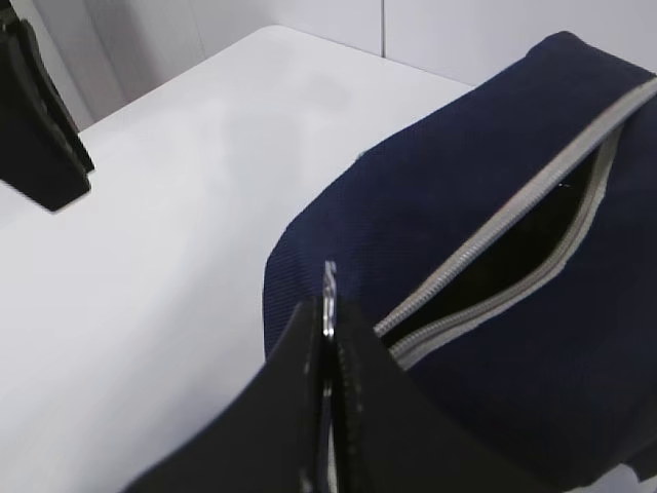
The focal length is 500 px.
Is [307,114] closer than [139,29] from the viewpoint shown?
Yes

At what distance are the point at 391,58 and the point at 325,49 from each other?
0.097 metres

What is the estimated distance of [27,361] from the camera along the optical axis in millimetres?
415

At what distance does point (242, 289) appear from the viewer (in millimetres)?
436

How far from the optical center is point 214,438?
67 millimetres

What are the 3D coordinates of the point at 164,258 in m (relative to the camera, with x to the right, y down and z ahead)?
(-0.155, 0.028, 0.471)

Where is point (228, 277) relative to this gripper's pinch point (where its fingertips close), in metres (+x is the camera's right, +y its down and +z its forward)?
(-0.089, 0.019, 0.325)

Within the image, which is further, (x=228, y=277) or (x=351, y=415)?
(x=228, y=277)

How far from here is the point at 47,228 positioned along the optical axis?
517 mm

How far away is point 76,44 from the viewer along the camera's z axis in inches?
36.40

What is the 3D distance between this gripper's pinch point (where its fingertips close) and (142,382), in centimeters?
31.7

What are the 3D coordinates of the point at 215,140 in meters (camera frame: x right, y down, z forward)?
(-0.134, -0.102, 0.586)

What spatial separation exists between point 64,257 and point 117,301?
0.090 meters

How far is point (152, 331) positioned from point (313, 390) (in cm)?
37.0

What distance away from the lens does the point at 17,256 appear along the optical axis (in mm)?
497

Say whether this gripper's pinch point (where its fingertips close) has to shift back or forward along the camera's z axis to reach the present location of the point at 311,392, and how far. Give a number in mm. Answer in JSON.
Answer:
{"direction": "back", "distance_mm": 40}

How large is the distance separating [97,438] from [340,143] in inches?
14.24

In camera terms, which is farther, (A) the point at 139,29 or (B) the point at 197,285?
(A) the point at 139,29

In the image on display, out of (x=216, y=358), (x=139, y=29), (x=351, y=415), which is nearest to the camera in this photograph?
(x=351, y=415)

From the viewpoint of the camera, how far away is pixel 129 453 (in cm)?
35.4

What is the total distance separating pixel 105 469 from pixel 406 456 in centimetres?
35.7

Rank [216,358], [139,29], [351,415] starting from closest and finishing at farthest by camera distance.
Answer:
1. [351,415]
2. [216,358]
3. [139,29]

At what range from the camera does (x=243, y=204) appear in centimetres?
50.7

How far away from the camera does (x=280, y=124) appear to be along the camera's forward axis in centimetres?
59.7

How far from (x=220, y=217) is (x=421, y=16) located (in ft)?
1.101

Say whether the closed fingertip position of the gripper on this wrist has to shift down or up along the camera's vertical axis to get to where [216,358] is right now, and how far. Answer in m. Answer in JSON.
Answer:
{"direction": "down", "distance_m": 0.077}

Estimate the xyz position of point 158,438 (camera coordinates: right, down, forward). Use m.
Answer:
(-0.121, 0.148, 0.358)
